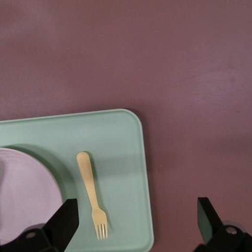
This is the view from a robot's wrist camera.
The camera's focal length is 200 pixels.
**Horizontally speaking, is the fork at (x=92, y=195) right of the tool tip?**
Nope.

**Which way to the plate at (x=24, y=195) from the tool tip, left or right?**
Left.

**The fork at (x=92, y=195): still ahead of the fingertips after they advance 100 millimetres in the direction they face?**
Yep.

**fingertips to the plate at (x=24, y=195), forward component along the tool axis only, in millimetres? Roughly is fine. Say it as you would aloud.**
One hundred eighty-seven millimetres.

